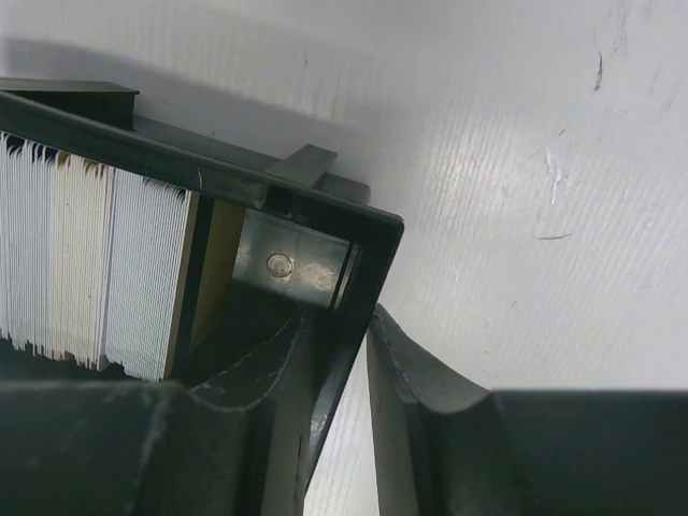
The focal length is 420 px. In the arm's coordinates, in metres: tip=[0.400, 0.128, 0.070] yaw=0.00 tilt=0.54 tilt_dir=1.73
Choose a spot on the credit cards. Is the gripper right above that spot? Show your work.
Credit cards: at (98, 270)
Spot straight below the gripper: (343, 307)
Gap right in the picture ≈ -0.085 m
Gap up in the picture ≈ 0.014 m
Picture right, in the arm's axes = (cos(yaw), sin(yaw)) = (cos(0.00), sin(0.00)) = (1.000, 0.000)
Picture up, in the arm's axes = (-sin(yaw), cos(yaw)) = (0.000, 1.000)
Move = gap right × picture right + gap up × picture up = -0.085 × (1.000, 0.000) + 0.014 × (0.000, 1.000) = (-0.085, 0.014) m
Goal = tip + move = (0.400, 0.128) + (-0.085, 0.014) = (0.315, 0.142) m
Distance to move = √((-0.085)² + 0.014²) = 0.086 m
Lined up (within 0.02 m)? 0.086 ≥ 0.02, so no
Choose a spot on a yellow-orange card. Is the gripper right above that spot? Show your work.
Yellow-orange card: at (220, 259)
Spot straight below the gripper: (343, 307)
Gap right in the picture ≈ -0.054 m
Gap up in the picture ≈ 0.008 m
Picture right, in the arm's axes = (cos(yaw), sin(yaw)) = (cos(0.00), sin(0.00)) = (1.000, 0.000)
Picture up, in the arm's axes = (-sin(yaw), cos(yaw)) = (0.000, 1.000)
Move = gap right × picture right + gap up × picture up = -0.054 × (1.000, 0.000) + 0.008 × (0.000, 1.000) = (-0.054, 0.008) m
Goal = tip + move = (0.400, 0.128) + (-0.054, 0.008) = (0.346, 0.136) m
Distance to move = √((-0.054)² + 0.008²) = 0.055 m
Lined up (within 0.02 m)? 0.055 ≥ 0.02, so no
